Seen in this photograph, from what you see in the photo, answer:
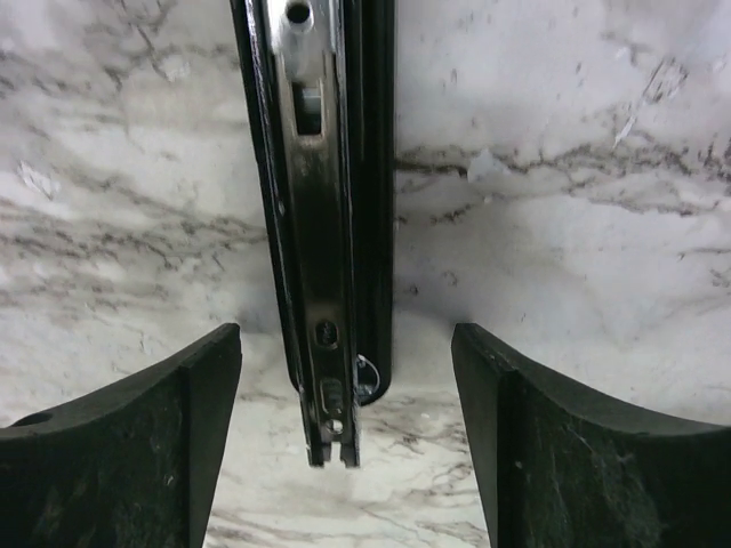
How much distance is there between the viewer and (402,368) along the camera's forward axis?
16.4cm

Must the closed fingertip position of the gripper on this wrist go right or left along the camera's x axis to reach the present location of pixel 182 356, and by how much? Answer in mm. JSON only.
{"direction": "left", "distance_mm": 39}

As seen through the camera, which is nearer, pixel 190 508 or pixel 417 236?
pixel 190 508

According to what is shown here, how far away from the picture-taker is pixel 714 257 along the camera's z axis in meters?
0.128

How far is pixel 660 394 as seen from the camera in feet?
0.539

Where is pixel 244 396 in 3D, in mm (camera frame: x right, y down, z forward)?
(-49, 48, 179)

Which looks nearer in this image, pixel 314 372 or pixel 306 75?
pixel 306 75

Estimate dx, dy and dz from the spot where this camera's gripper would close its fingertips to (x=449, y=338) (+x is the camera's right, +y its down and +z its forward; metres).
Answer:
(0.035, 0.003, 0.004)

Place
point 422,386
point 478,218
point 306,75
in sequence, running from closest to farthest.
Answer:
point 306,75 → point 478,218 → point 422,386

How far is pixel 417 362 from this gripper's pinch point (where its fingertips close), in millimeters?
30

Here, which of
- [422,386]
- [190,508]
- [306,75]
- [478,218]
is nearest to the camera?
[306,75]

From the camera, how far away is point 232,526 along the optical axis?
9.93 inches

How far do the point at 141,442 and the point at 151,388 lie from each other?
0.012 metres

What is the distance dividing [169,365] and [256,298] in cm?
4.5

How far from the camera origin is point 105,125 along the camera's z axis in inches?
4.50

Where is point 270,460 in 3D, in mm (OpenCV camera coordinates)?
(-45, 85, 207)

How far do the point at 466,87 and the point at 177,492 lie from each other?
11.1cm

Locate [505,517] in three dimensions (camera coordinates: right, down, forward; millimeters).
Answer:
(31, 54, 100)

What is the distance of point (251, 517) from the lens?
0.800 feet

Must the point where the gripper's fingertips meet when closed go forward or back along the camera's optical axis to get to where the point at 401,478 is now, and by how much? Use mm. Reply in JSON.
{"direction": "forward", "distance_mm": 61}

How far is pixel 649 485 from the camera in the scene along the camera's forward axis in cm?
5.4

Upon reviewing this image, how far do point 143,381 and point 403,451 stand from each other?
131mm

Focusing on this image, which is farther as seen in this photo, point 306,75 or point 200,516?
point 200,516

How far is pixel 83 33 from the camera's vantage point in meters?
0.102

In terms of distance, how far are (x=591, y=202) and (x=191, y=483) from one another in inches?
4.84

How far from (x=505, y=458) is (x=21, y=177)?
14.7 centimetres

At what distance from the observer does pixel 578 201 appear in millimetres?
120
